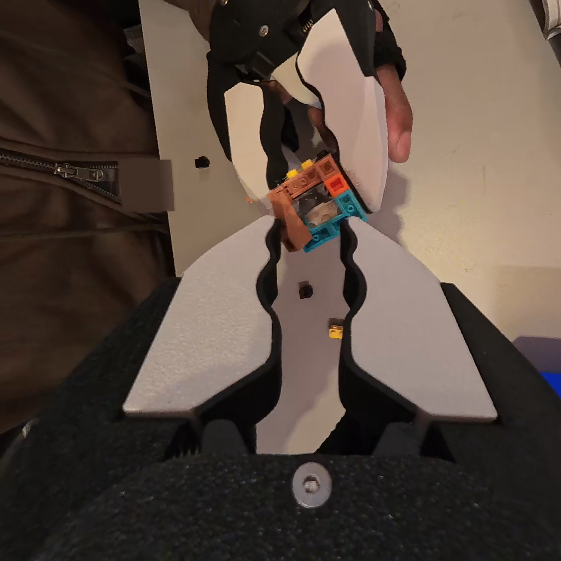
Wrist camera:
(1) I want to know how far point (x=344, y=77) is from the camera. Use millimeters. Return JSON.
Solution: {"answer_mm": 140}
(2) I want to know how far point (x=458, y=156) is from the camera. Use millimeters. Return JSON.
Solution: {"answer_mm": 256}
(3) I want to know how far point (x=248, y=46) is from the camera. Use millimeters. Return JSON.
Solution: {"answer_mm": 169}
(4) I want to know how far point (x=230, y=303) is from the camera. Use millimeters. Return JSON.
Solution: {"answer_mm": 89}
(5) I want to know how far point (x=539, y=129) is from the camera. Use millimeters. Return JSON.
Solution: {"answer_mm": 233}
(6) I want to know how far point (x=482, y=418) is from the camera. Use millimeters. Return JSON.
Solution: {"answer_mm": 63}
